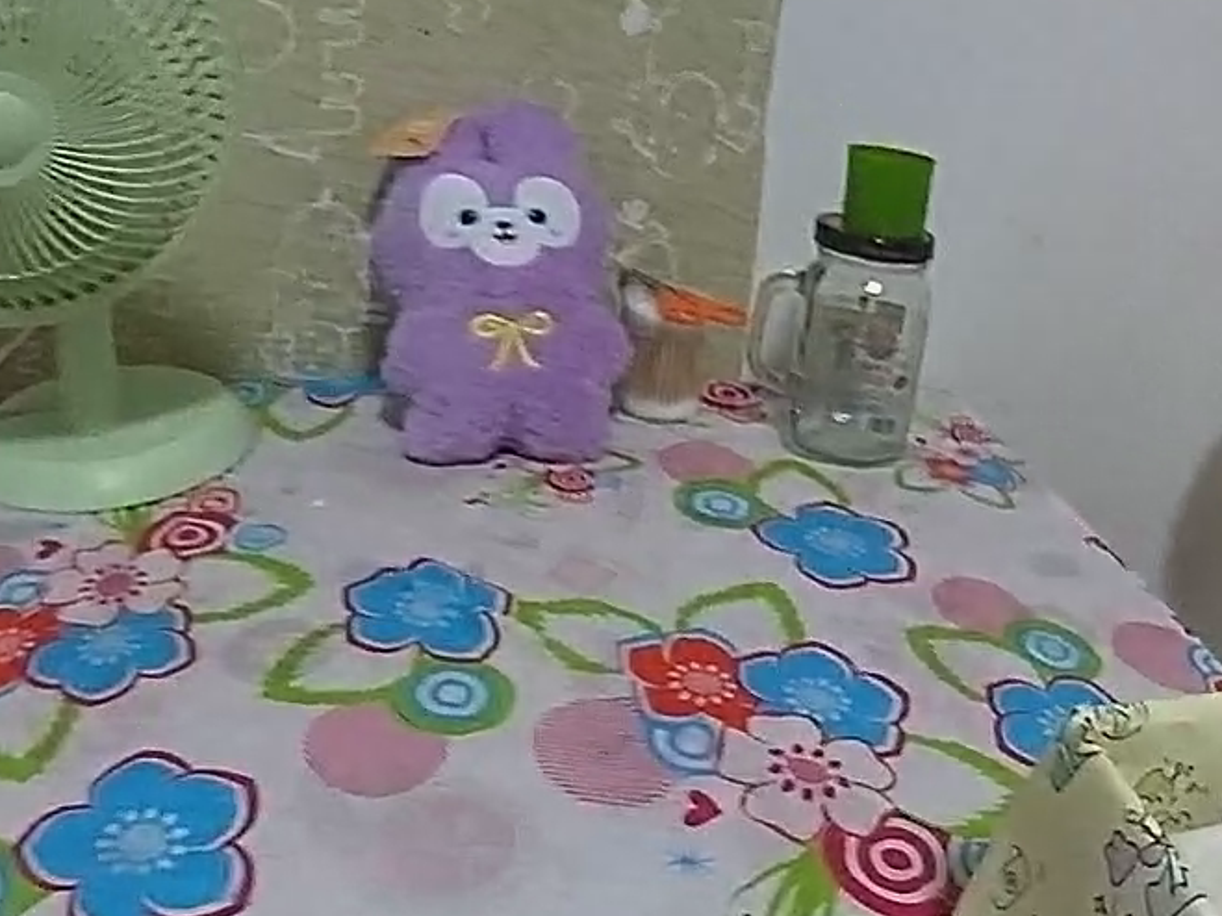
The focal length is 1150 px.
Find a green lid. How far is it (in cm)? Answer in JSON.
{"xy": [879, 178], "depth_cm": 58.4}
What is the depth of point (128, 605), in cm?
49.9
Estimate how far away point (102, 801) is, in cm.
38.9
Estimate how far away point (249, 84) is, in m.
0.646
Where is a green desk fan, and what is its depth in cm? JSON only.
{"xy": [4, 95], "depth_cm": 41.9}
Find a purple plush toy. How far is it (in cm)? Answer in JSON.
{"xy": [488, 238], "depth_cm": 61.6}
